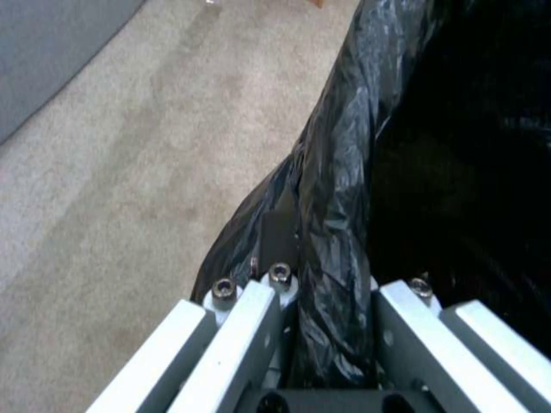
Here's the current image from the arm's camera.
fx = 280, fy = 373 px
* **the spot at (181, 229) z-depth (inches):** 17.6
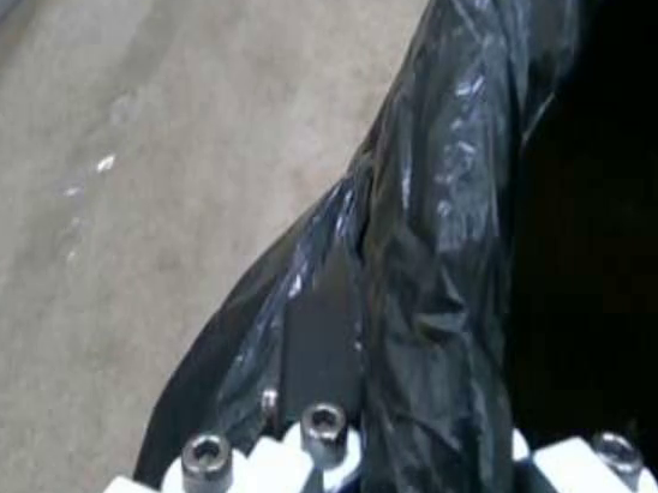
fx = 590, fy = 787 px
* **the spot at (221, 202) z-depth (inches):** 24.8
